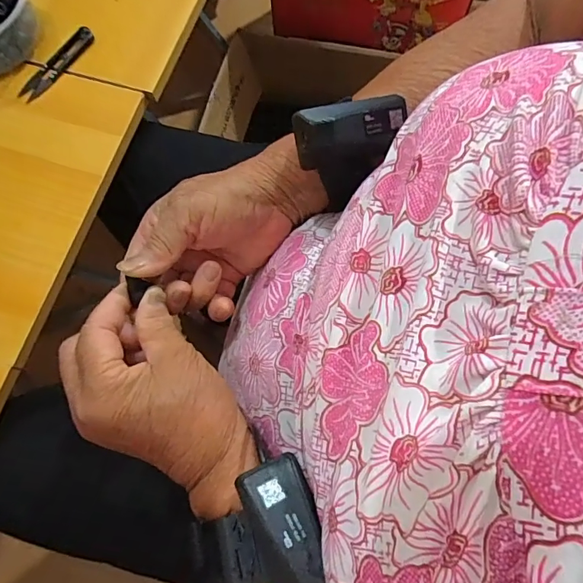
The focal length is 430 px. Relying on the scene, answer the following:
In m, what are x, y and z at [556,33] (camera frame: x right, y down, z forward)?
(0.149, -0.146, 0.244)

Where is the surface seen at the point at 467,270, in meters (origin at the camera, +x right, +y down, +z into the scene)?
(0.068, -0.008, 0.167)

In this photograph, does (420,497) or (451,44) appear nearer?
(420,497)

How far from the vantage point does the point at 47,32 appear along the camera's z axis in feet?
1.55

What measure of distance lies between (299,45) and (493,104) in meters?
0.74

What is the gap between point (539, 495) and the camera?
120 millimetres

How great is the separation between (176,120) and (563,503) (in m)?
1.10

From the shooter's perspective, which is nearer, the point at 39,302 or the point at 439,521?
the point at 439,521

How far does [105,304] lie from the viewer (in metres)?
0.26

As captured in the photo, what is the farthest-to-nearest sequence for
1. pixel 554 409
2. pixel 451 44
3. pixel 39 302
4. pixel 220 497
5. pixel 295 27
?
pixel 295 27
pixel 39 302
pixel 451 44
pixel 220 497
pixel 554 409

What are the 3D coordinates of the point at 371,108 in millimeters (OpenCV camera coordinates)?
(46, -106, 249)

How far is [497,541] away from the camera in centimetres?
12.6

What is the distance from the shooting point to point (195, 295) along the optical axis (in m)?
0.29

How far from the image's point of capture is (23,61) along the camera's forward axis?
1.513ft

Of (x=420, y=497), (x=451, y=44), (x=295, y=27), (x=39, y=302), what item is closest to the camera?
(x=420, y=497)

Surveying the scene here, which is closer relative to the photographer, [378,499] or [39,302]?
[378,499]

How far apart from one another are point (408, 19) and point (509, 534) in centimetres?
86.0

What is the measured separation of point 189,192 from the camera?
26.8 centimetres

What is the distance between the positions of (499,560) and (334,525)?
0.212 ft

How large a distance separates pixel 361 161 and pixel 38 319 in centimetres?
32.9

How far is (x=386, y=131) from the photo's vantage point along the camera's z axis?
0.828ft

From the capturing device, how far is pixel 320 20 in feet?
2.65
